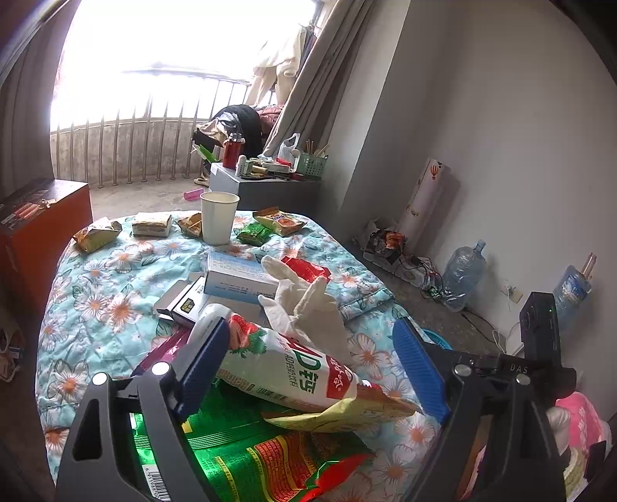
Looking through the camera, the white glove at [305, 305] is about 26.5cm away.
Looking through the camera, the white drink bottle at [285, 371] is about 17.9cm away.
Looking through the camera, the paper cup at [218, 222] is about 38.5cm away.
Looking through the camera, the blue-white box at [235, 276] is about 25.7cm away.
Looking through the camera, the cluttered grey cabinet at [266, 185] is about 111.2cm away.
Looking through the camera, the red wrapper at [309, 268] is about 37.7cm away.
